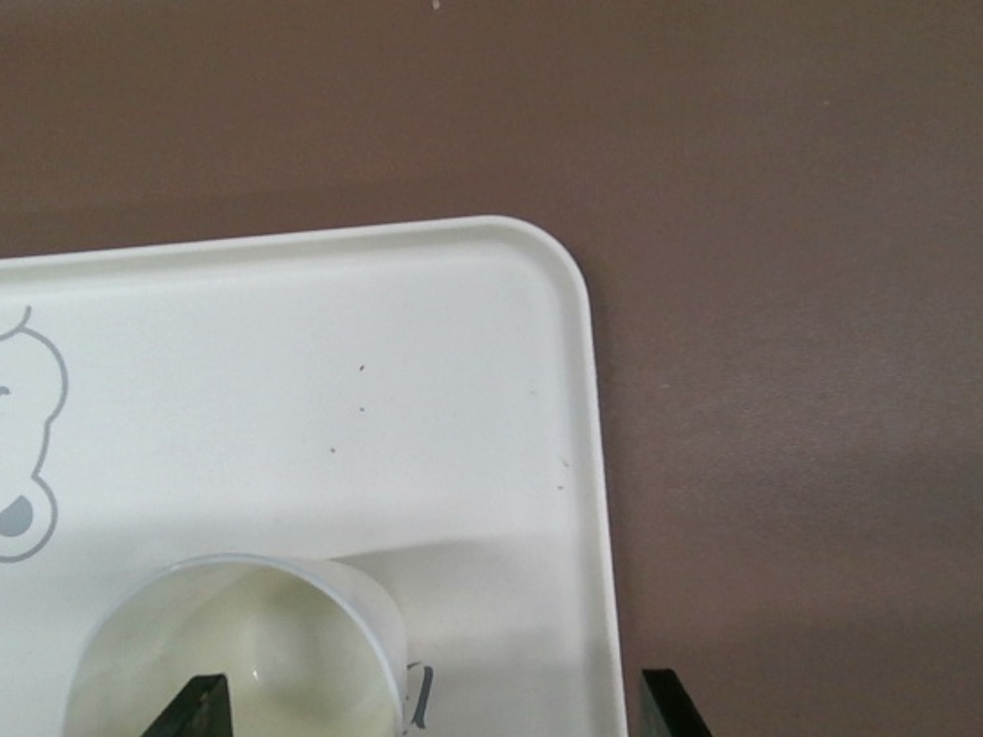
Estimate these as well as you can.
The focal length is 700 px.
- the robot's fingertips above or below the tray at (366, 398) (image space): below
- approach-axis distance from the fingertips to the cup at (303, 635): 6.8 centimetres
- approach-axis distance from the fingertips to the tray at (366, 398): 8.3 centimetres
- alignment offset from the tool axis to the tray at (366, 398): left 2.8 centimetres, up 6.2 centimetres
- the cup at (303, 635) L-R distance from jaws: left 4.8 centimetres
